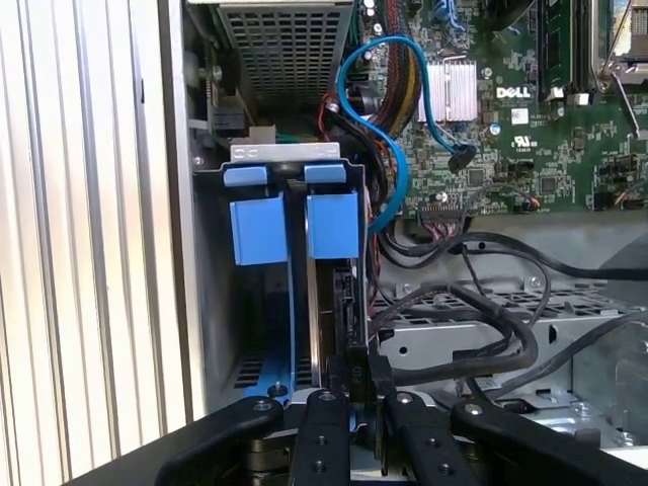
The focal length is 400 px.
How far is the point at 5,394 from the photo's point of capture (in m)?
0.32

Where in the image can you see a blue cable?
(402, 180)

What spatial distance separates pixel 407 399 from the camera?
4.57 inches

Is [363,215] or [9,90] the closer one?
[363,215]

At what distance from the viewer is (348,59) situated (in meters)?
0.20

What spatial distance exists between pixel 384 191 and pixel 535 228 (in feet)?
0.52

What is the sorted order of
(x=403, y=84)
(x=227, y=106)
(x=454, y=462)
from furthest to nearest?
(x=403, y=84)
(x=227, y=106)
(x=454, y=462)

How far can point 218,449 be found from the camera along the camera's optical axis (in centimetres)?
9.4

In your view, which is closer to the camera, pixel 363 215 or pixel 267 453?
pixel 267 453

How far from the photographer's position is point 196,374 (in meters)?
0.16

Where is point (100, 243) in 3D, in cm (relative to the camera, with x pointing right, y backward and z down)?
(-17.7, -31.3, -0.3)

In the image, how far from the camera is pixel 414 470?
80 millimetres

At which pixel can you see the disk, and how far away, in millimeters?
(340, 299), 172 millimeters

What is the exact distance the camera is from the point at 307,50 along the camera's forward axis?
0.19m

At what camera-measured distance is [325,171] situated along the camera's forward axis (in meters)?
0.16

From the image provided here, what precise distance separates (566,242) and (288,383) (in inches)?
10.11

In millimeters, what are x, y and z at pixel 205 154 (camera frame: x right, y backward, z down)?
(-51, -168, -39)

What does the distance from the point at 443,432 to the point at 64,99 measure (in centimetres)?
34.6

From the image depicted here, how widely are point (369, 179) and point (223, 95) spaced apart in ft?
0.33

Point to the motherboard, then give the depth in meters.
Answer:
[527, 143], 0.304 meters
